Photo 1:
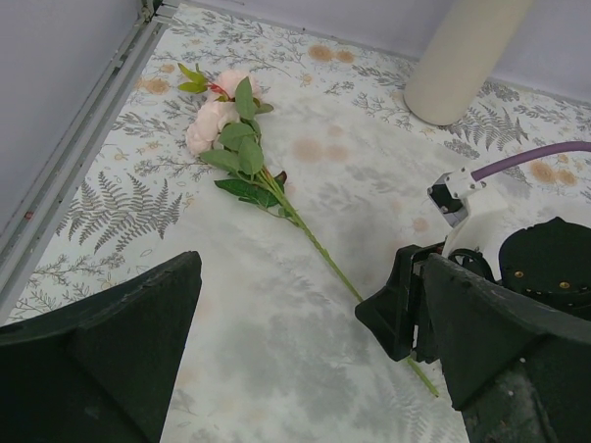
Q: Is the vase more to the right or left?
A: right
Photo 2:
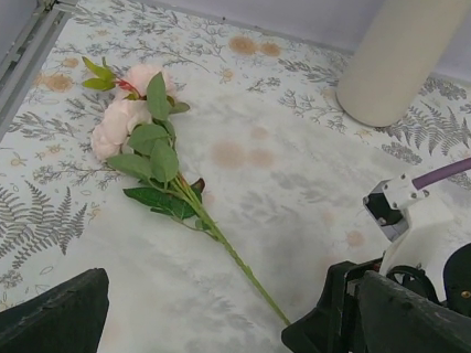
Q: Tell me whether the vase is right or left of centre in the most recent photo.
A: right
